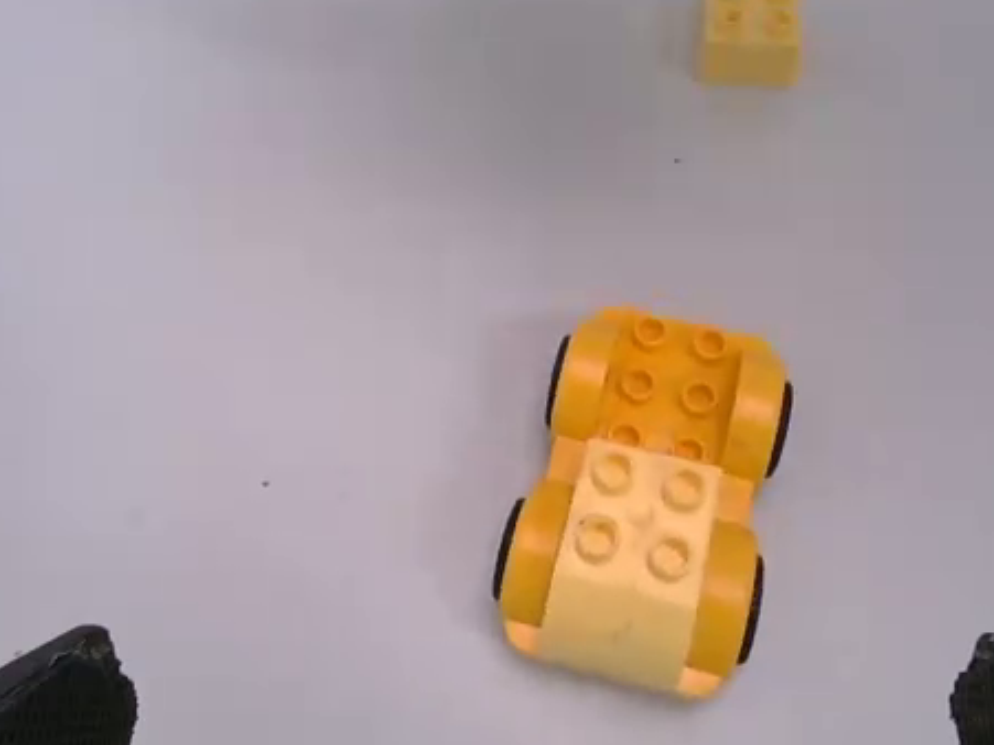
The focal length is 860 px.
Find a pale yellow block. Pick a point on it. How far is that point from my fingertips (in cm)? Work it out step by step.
Where the fingertips would meet: at (539, 680), depth ≈ 9.5 cm
Pale yellow block: at (627, 585), depth ≈ 18.2 cm
Forward = object depth - fingertip depth = 18.2 - 9.5 = 8.7 cm
Right of the fingertips ≈ 1.9 cm
Down from the fingertips ≈ 1.1 cm
Total distance = √(forward² + right² + down²) = √(8.7² + 1.9² + 1.1²) = 9.0 cm
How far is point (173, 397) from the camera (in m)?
0.25
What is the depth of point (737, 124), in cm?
29.0
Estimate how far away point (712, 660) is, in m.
0.19
